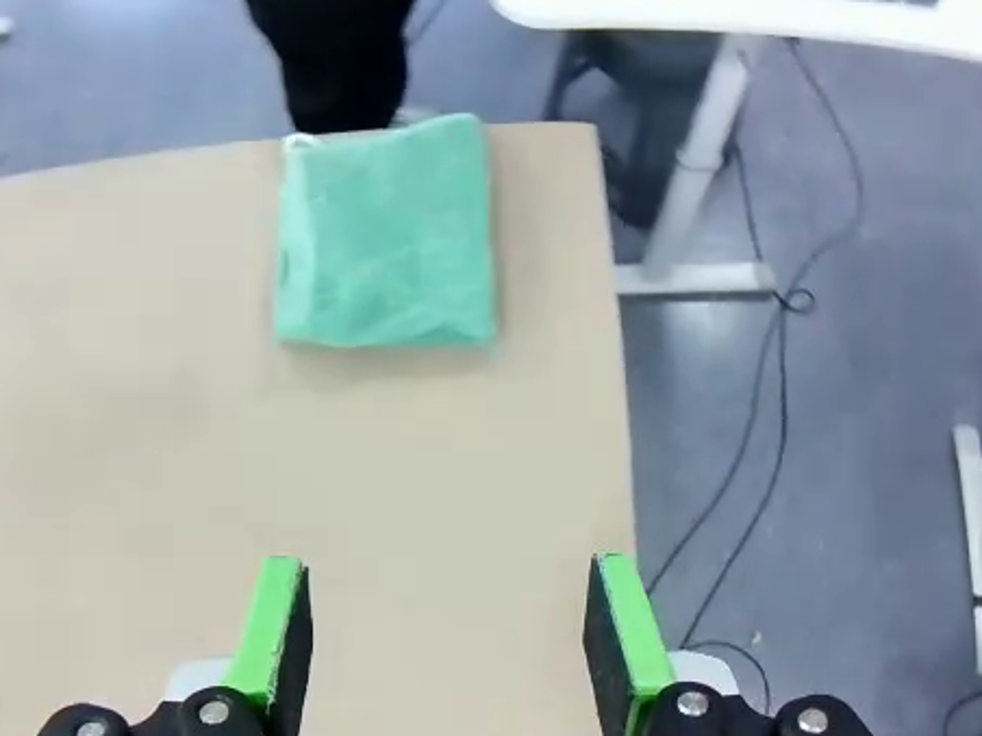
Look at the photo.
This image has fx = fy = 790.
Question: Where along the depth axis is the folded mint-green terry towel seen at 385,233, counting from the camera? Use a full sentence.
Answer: In this image, the depth of the folded mint-green terry towel seen at 385,233 is roughly 23.4 inches.

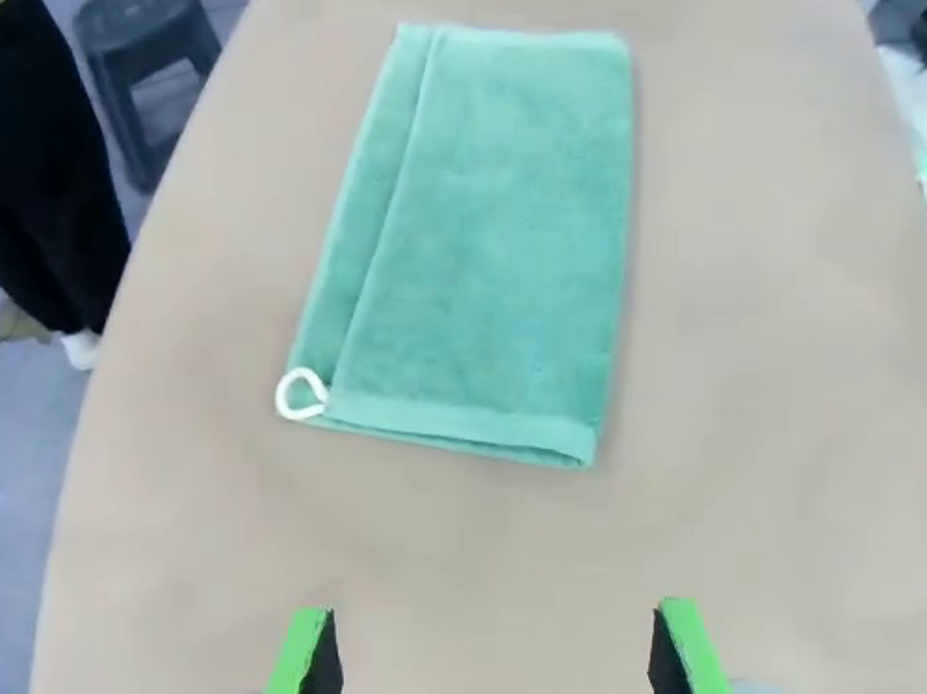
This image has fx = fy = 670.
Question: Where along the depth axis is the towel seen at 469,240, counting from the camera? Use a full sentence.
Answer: In this image, the depth of the towel seen at 469,240 is roughly 16.4 inches.

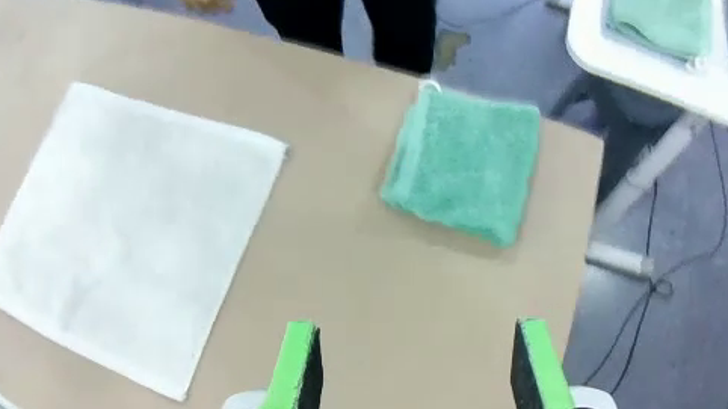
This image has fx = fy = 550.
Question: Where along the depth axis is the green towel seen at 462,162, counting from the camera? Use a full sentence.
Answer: In this image, the depth of the green towel seen at 462,162 is roughly 25.9 inches.

